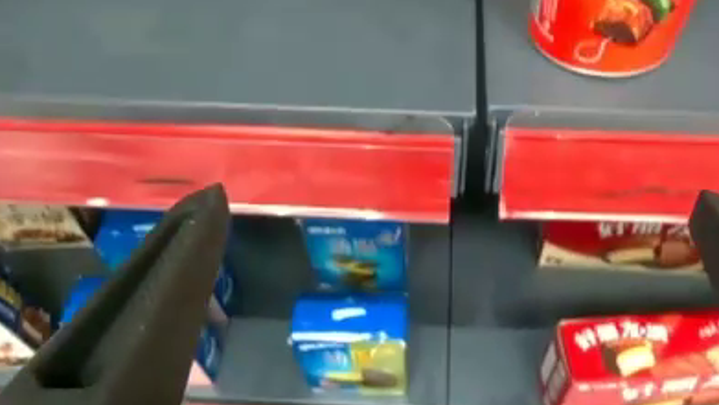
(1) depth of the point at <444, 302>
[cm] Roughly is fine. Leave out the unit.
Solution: 62
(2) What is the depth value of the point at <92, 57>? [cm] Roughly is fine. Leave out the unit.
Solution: 30
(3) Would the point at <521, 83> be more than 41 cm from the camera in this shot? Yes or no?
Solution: no
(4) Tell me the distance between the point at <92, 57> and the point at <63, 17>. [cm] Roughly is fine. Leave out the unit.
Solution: 4
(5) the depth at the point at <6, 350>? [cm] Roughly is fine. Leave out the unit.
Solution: 58
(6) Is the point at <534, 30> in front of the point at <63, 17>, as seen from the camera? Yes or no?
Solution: yes
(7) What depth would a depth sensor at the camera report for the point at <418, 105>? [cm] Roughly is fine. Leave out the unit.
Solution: 26
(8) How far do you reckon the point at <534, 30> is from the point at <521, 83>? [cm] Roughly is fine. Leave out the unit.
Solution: 3
